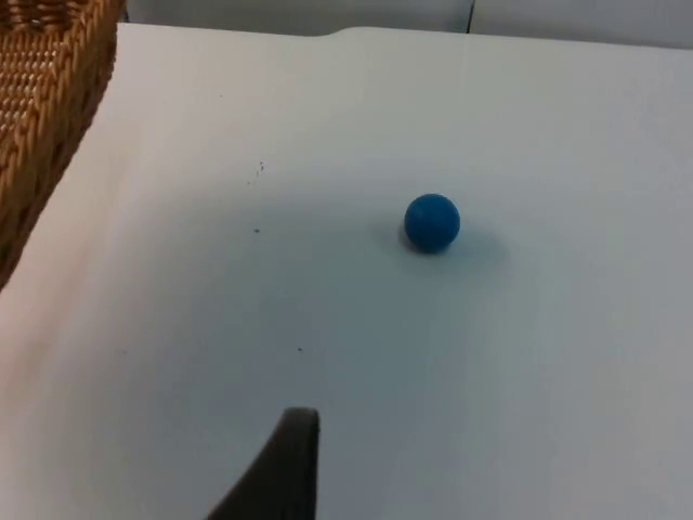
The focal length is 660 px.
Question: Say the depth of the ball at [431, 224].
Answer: 0.488 meters

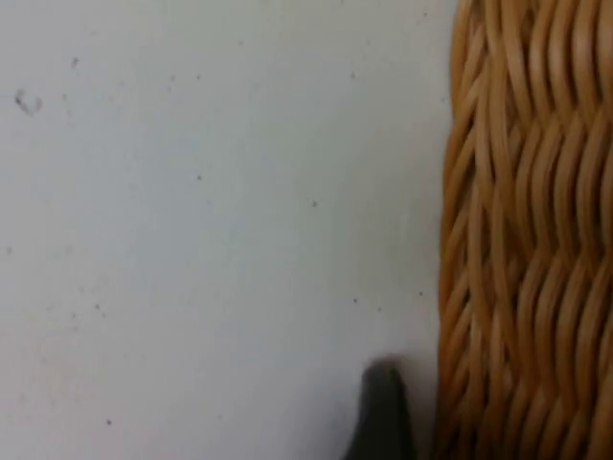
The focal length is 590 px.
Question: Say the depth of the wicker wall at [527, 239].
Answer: 0.109 meters

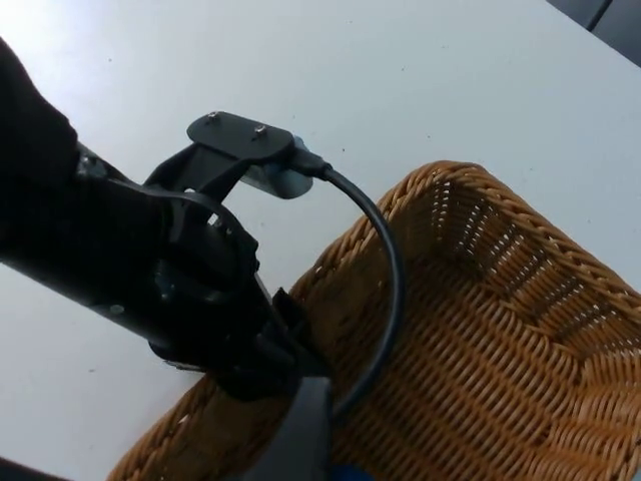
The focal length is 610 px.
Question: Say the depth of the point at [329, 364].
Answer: 0.364 meters

